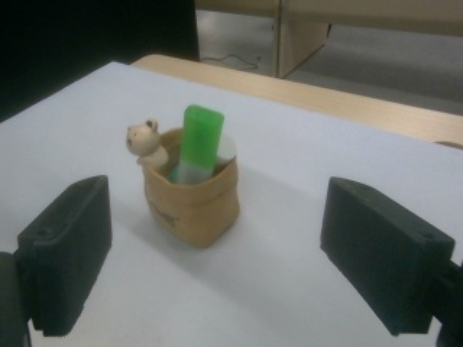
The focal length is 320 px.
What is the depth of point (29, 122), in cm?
48.0
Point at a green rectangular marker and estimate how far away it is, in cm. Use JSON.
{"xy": [200, 140], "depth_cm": 19.8}
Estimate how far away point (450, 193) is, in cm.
27.6
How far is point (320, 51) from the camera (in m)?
2.017
